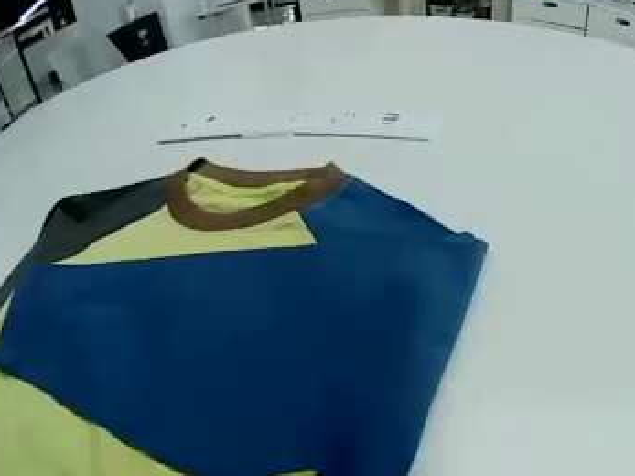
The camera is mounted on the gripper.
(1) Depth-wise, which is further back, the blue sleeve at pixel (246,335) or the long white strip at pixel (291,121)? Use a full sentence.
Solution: Comparing the blue sleeve at pixel (246,335) with the long white strip at pixel (291,121), the object at greater depth is the long white strip.
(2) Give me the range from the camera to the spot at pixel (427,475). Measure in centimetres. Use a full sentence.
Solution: From where the picture was taken, the spot at pixel (427,475) is about 12 centimetres away.
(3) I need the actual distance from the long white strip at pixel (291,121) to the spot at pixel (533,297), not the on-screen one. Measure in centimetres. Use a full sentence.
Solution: Measured point to point, the long white strip at pixel (291,121) and the spot at pixel (533,297) are 27 centimetres apart.
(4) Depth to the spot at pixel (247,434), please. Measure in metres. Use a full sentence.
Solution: The spot at pixel (247,434) appears at a camera distance of 0.14 metres.
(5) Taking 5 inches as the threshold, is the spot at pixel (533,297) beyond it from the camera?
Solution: yes
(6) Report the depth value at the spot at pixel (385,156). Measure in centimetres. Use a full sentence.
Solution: Seen from the camera, the spot at pixel (385,156) lies at a depth of 28 centimetres.
